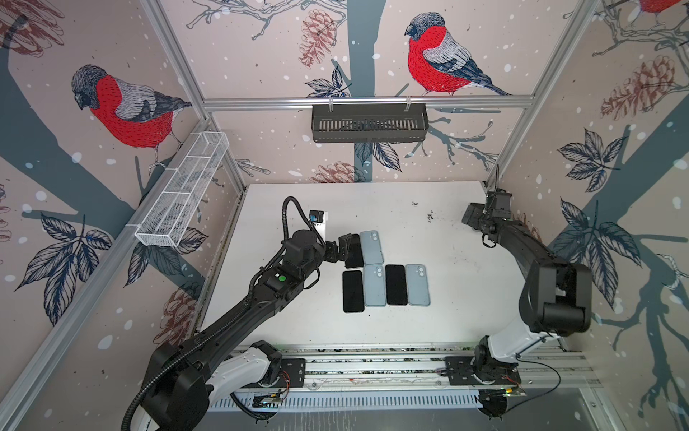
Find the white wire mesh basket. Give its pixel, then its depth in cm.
(164, 225), 71.2 cm
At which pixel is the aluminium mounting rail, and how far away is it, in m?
(368, 369), 0.764 m
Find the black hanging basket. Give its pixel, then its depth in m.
(345, 123), 1.102 m
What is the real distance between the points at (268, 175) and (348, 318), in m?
0.757
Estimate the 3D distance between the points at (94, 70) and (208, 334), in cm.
64.5
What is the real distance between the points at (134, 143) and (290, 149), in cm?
55.4
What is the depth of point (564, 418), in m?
0.674
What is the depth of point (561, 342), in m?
0.840
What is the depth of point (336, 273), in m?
0.947
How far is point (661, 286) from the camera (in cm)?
56.2
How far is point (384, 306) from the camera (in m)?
0.869
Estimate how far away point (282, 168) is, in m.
1.232
